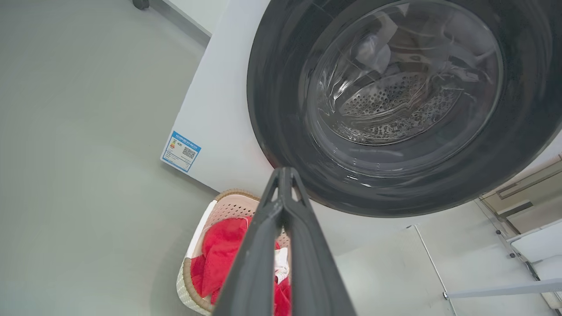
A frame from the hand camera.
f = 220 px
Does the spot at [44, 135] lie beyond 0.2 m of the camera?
yes
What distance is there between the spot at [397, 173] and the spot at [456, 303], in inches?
43.0
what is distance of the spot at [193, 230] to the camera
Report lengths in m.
0.523
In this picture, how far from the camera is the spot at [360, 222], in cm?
55.9
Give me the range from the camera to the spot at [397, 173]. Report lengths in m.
0.446
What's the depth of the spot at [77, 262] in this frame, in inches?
14.0
